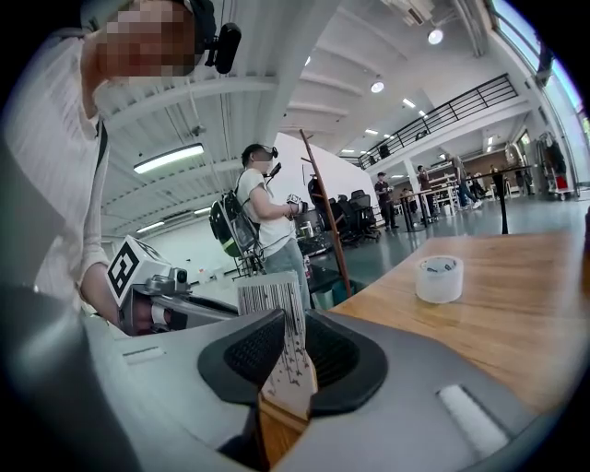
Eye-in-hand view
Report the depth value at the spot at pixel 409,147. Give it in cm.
It's 367.7 centimetres away.

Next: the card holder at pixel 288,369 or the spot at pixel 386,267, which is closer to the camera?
The card holder at pixel 288,369 is in front.

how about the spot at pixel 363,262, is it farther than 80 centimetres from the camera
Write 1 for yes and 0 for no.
1

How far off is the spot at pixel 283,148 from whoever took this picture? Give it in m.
I'd estimate 2.883 metres.

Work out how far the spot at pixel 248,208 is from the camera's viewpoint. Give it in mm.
It's about 853 millimetres away.

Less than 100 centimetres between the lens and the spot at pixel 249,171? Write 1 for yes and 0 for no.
1

